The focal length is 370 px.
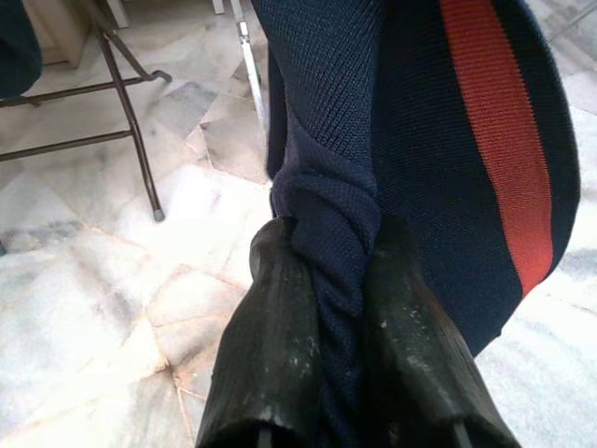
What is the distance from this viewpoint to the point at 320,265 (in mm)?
65

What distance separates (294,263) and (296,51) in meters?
0.041

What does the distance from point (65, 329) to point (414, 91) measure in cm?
90.9

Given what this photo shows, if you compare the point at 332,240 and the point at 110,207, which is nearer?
the point at 332,240

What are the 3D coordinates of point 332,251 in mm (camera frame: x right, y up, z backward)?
(6, -5, -65)

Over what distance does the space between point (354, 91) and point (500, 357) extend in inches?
30.55

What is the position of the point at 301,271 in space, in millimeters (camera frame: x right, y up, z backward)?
(0, -8, -65)

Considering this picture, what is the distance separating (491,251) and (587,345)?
31.72 inches

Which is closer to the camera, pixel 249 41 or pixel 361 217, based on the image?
pixel 361 217

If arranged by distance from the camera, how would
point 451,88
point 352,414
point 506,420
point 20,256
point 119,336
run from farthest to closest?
point 20,256 > point 119,336 > point 506,420 > point 451,88 > point 352,414

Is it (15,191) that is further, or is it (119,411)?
(15,191)

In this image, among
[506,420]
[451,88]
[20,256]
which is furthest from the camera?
[20,256]

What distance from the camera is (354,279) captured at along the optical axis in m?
0.065

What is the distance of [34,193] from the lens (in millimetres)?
995

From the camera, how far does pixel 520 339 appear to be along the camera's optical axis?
71.2 centimetres

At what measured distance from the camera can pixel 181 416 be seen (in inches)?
26.35

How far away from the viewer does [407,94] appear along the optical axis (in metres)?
0.085

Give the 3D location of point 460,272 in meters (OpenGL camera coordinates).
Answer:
(0.046, -0.014, -0.107)

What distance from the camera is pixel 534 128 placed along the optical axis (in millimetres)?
85

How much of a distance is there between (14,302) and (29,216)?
0.246m

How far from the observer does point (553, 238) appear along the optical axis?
102 millimetres

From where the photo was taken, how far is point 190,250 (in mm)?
864

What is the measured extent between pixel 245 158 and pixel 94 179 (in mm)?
419
